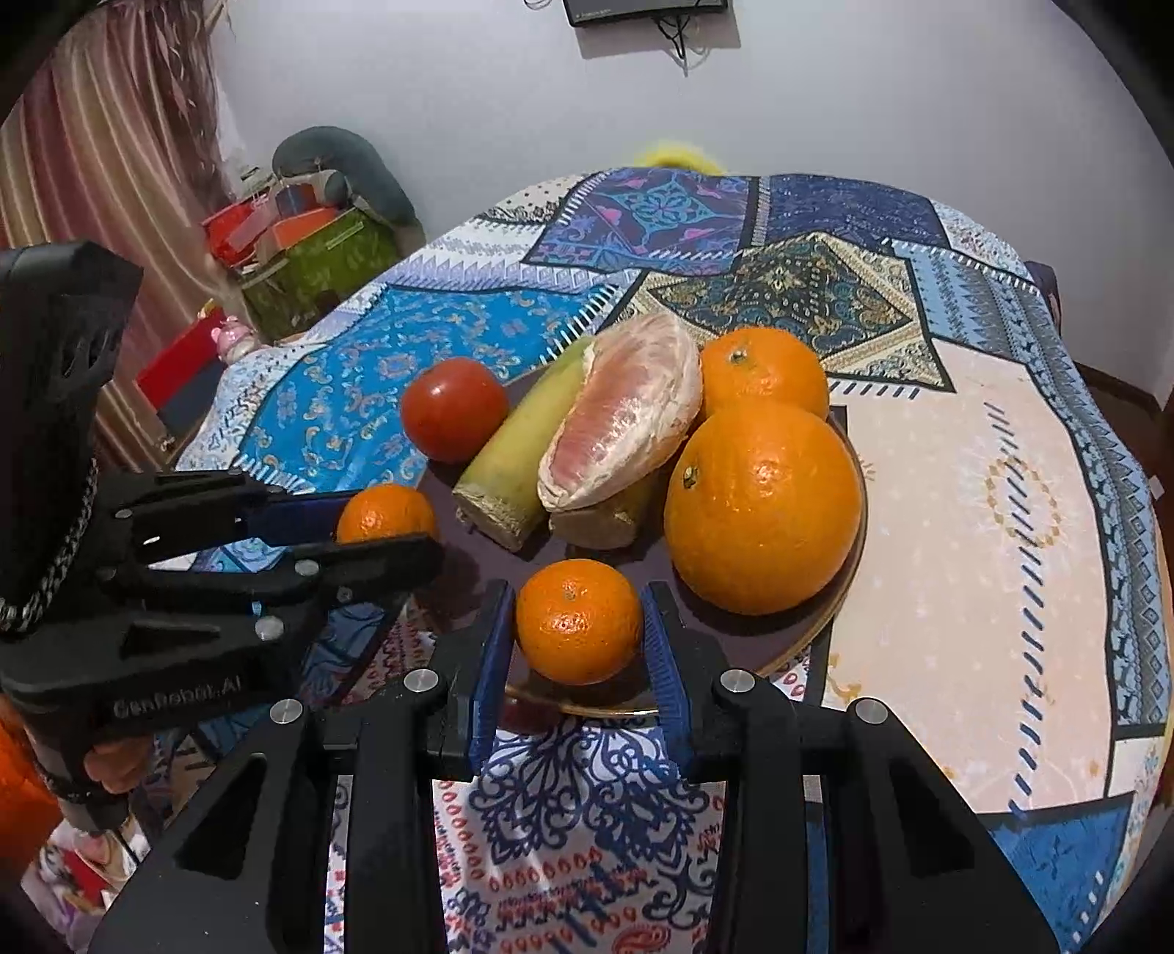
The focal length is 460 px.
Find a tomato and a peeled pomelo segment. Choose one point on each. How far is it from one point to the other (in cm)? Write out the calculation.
Tomato: at (454, 405), depth ≈ 18.5 cm
Peeled pomelo segment: at (637, 402), depth ≈ 15.1 cm
Offset in the image plane ≈ 7.2 cm
Depth offset = 18.5 - 15.1 = 3.4 cm
Straight-line distance = √(offset in the image plane² + depth offset²) = √(7.2² + 3.4²) = 8.0 cm
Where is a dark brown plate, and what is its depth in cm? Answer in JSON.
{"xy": [760, 643], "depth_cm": 13.0}
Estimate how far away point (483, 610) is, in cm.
10.5
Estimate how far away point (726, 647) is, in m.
0.137
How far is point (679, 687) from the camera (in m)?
0.080
